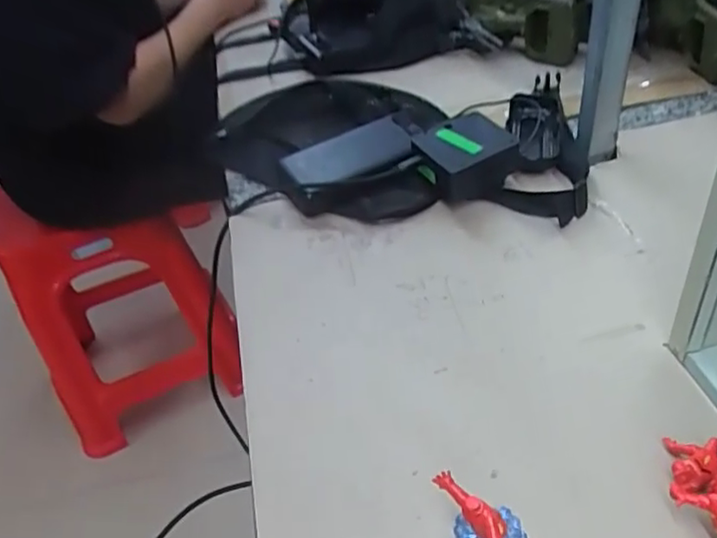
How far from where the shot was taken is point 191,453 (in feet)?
4.26

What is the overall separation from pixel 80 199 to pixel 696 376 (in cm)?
98.5

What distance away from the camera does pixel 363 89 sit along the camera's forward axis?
70.3 cm

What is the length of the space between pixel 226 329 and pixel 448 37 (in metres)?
0.75

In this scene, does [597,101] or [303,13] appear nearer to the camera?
[597,101]

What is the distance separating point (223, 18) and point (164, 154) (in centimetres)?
28.3

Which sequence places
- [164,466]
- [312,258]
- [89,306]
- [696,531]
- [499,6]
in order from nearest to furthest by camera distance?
[696,531] → [312,258] → [499,6] → [164,466] → [89,306]

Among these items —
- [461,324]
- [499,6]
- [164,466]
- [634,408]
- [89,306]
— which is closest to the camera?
[634,408]

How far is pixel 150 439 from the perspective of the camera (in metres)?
1.33

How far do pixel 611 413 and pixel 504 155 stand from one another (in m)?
0.27

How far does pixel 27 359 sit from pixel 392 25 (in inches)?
65.36

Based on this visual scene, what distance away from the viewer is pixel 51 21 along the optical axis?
904 millimetres

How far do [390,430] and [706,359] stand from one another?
0.22 meters

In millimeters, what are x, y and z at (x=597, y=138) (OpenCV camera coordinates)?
(239, -129, 611)

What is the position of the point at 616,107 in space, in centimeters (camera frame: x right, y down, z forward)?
(25.0, -15.5, 59.5)

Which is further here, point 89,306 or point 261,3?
point 89,306

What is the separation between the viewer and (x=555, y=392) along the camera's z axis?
1.321ft

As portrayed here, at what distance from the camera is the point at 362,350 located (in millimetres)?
452

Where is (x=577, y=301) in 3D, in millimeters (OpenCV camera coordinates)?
(170, 25, 466)

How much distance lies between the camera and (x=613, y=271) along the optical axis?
481mm

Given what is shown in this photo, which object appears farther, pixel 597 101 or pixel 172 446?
pixel 172 446

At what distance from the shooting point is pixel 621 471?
0.35 meters

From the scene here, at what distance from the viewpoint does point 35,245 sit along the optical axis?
1.10 meters
